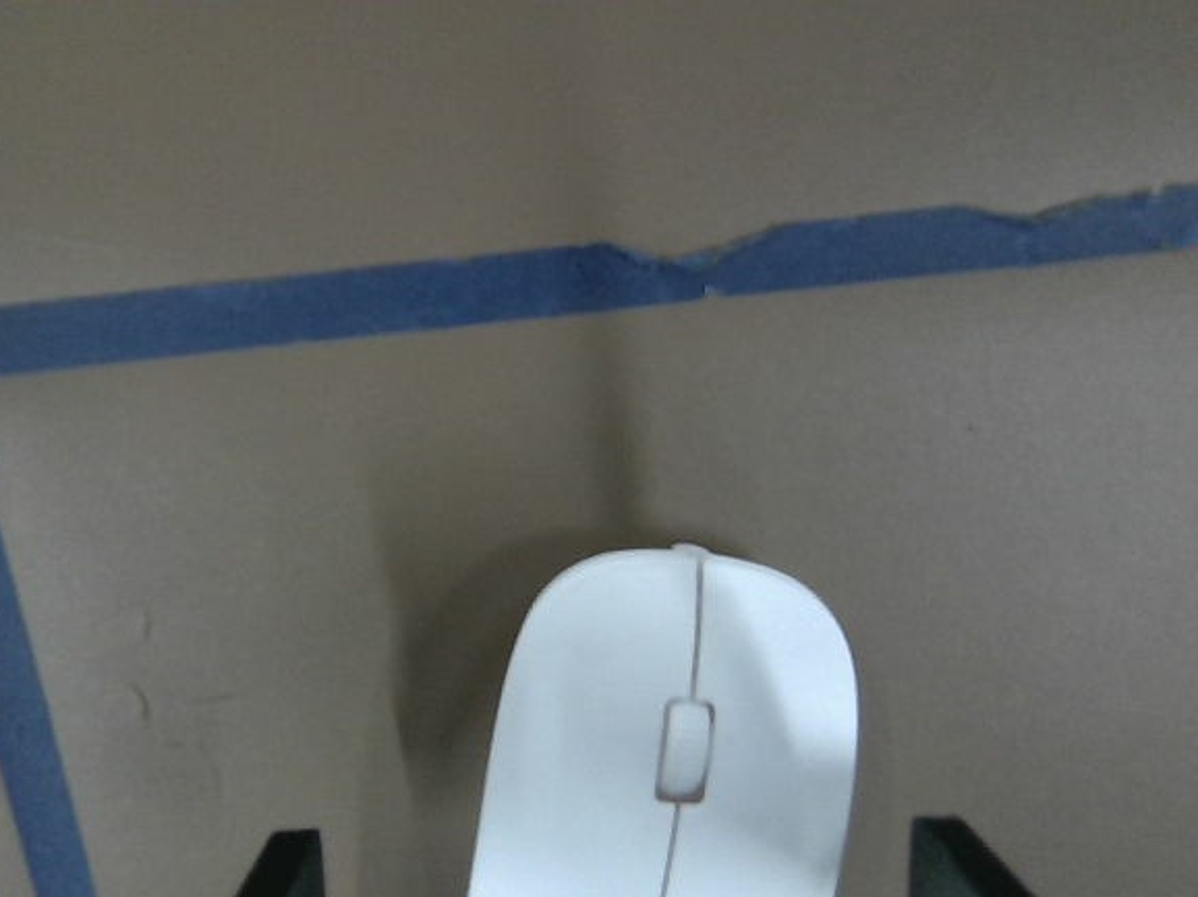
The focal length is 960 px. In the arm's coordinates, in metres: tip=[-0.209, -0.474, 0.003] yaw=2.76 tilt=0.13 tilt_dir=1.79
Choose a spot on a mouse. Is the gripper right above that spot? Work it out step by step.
Mouse: pixel (666, 806)
Where the gripper would land: (609, 844)
Error right in the picture ≈ 0.008 m
Error up in the picture ≈ 0.012 m
Picture right, in the arm's axes = (cos(yaw), sin(yaw)) = (cos(2.76), sin(2.76)) = (-0.928, 0.372)
Picture up, in the arm's axes = (-sin(yaw), cos(yaw)) = (-0.372, -0.928)
Move = error right · picture right + error up · picture up = 0.008 · (-0.928, 0.372) + 0.012 · (-0.372, -0.928) = (-0.012, -0.008) m
Target = tip + move = (-0.209, -0.474) + (-0.012, -0.008) = (-0.221, -0.482) m
Length of the move = √((-0.012)² + (-0.008)²) = 0.014 m
Lined up (within 0.02 m)? 0.014 < 0.02, so yes
